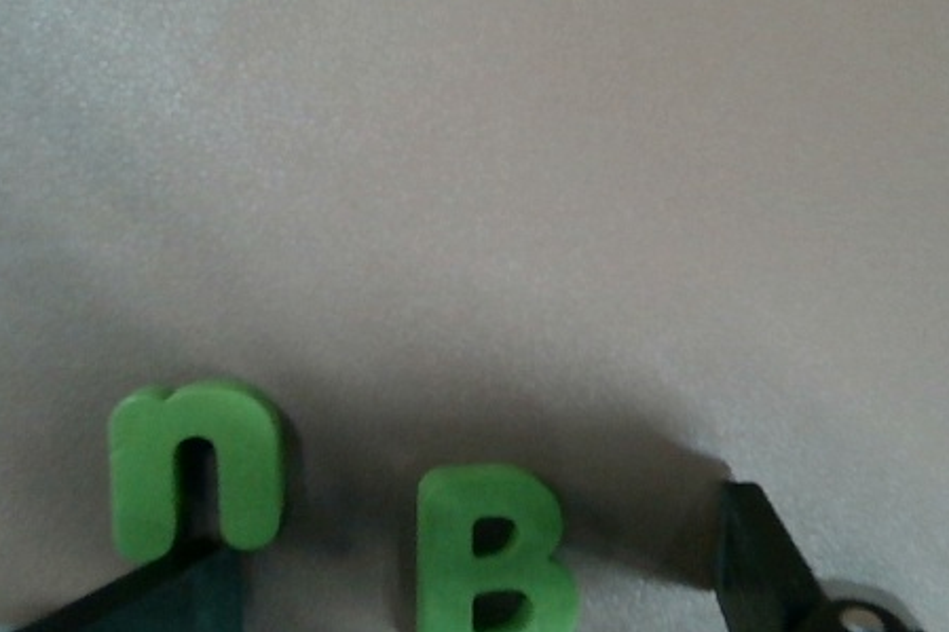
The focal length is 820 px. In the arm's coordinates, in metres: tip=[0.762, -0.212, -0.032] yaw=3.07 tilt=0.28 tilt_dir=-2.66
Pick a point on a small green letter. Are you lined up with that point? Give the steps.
Small green letter: pixel (472, 504)
Where the gripper would land: (473, 515)
Gap right in the image ≈ -0.006 m
Gap up in the image ≈ 0.013 m
Image right, in the arm's axes = (cos(yaw), sin(yaw)) = (cos(3.07), sin(3.07)) = (-0.997, 0.072)
Image up, in the arm's axes = (-sin(yaw), cos(yaw)) = (-0.072, -0.997)
Move = gap right * image right + gap up * image up = -0.006 * (-0.997, 0.072) + 0.013 * (-0.072, -0.997) = (0.005, -0.013) m
Goal = tip + move = (0.762, -0.212) + (0.005, -0.013) = (0.767, -0.225) m
Length of the move = sqrt(0.005^2 + (-0.013)^2) = 0.014 m
Lined up (within 0.02 m)? 0.014 < 0.02, so yes
